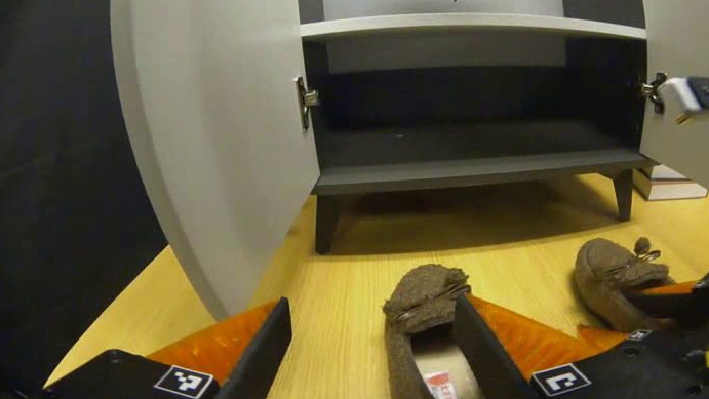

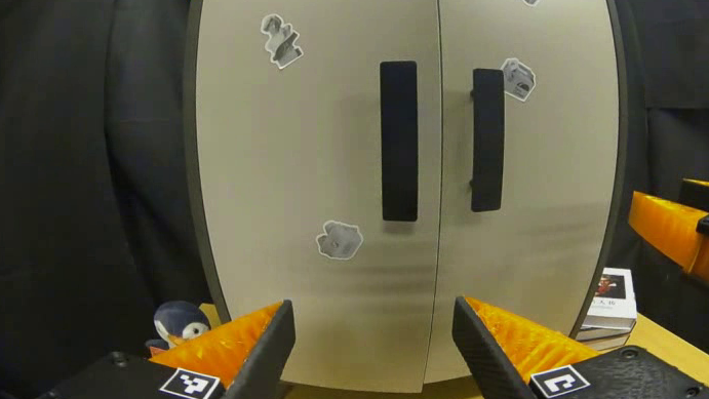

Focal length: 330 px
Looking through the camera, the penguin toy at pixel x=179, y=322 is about 356 mm away.
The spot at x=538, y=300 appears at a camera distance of 298 mm.
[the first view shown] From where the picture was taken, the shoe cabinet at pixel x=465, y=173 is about 353 mm away.
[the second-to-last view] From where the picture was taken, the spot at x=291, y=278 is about 408 mm away.
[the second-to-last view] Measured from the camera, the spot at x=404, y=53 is 537 mm away.
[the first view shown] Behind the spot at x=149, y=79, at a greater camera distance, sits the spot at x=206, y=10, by 30 mm.
